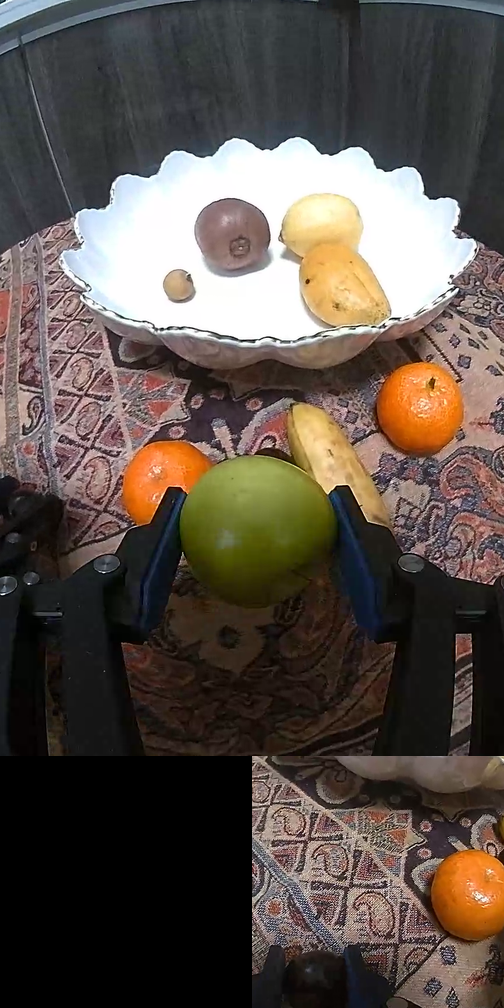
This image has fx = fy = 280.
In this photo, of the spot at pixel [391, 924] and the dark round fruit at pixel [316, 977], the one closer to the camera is the dark round fruit at pixel [316, 977].
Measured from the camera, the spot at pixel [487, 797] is 20 centimetres away.
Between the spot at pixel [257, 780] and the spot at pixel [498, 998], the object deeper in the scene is the spot at pixel [257, 780].
